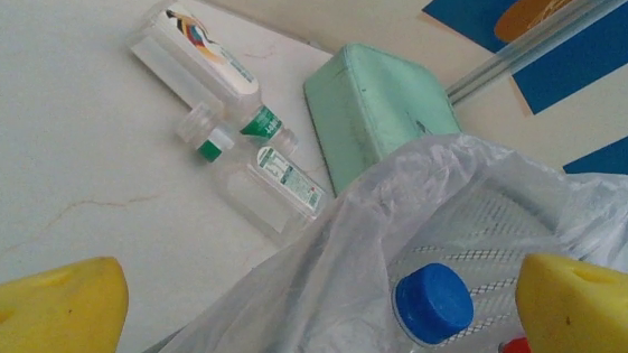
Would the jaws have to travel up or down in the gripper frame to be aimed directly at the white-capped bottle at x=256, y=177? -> down
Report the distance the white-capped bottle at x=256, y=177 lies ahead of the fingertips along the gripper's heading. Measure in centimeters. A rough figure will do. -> 27
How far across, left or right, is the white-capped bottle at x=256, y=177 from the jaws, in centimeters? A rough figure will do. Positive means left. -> 6
